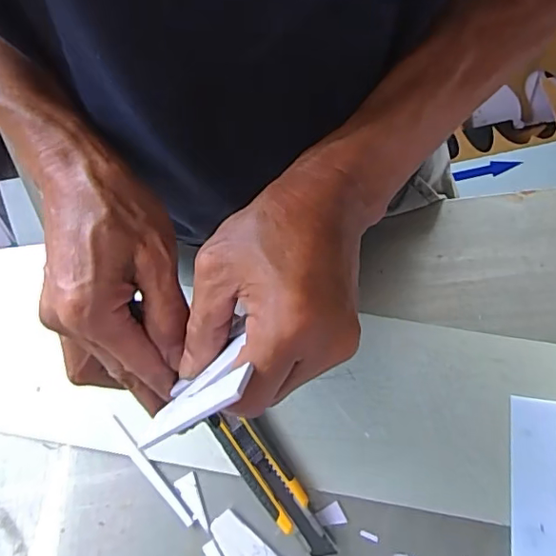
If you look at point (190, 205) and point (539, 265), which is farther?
point (539, 265)

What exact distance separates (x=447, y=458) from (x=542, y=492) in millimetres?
71

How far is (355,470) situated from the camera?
425 mm

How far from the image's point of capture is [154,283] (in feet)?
0.906

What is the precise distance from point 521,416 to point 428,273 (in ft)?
0.435

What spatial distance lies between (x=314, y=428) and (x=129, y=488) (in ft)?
0.494

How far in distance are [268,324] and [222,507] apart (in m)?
0.259

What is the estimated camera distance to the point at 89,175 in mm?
267

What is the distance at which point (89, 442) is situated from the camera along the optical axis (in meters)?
0.450

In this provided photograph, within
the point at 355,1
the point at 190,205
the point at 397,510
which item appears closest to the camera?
the point at 355,1

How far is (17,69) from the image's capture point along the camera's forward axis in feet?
0.904

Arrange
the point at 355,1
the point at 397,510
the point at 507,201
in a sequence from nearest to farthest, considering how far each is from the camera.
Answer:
1. the point at 355,1
2. the point at 397,510
3. the point at 507,201

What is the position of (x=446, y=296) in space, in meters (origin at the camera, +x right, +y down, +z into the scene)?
(0.146, 0.014, 0.453)

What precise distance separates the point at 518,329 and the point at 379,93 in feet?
0.869

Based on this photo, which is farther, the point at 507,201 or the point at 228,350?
the point at 507,201

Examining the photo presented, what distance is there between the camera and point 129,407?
0.446 m

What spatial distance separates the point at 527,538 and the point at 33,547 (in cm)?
36.8

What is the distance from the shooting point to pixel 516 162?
47.77 inches

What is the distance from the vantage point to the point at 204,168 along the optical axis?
0.286m

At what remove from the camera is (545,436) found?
0.415 m

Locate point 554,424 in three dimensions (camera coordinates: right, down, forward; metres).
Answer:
(0.215, 0.111, 0.417)

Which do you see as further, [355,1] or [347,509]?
[347,509]

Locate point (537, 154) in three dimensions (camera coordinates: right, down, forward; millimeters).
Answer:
(622, -298, 1211)
